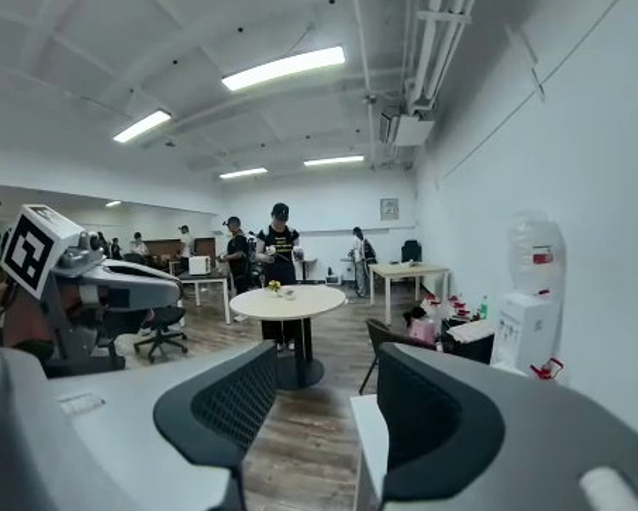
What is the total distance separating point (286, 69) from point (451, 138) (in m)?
2.177

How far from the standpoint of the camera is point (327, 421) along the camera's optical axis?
127.8 cm

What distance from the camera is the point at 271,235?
2.233m

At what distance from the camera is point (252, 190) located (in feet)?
18.960

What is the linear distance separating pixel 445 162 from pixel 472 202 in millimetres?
1001

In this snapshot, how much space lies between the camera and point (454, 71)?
1691 millimetres

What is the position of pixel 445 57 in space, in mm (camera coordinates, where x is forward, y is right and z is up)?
(1156, 1026, 1612)

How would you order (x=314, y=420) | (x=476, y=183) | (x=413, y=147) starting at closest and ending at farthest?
(x=314, y=420) → (x=476, y=183) → (x=413, y=147)

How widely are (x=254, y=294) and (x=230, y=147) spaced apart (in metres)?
3.824

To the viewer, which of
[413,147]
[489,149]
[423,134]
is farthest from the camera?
[413,147]

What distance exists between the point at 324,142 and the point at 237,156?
2.133m

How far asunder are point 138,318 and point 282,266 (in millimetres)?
2076

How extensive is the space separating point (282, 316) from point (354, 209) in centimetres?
433.0

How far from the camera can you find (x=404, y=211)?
16.423ft

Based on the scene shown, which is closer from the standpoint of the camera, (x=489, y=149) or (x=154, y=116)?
(x=489, y=149)

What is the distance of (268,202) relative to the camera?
571.5 cm

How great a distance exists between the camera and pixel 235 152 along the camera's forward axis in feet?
14.757

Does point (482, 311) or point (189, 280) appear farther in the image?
point (189, 280)

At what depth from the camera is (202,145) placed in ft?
12.978

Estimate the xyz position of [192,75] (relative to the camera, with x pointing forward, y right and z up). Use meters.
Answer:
(2.084, -1.750, 2.390)

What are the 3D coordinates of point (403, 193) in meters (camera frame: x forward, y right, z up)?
(4.959, 2.110, 1.539)

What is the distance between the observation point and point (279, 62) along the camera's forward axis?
140.1 centimetres

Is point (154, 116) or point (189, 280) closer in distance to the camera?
point (154, 116)
